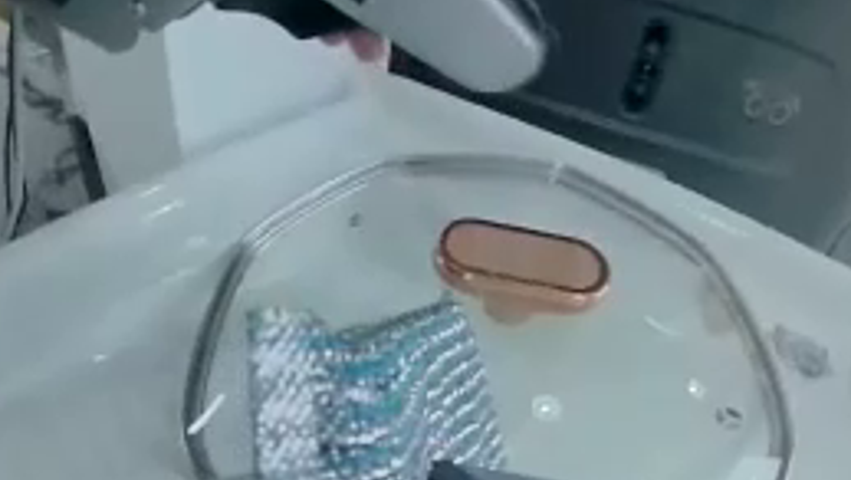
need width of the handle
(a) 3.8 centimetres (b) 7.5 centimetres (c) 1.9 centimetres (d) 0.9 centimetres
a
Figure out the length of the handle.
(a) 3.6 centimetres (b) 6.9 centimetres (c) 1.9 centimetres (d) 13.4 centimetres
b
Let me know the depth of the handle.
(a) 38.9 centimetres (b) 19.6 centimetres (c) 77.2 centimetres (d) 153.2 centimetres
b
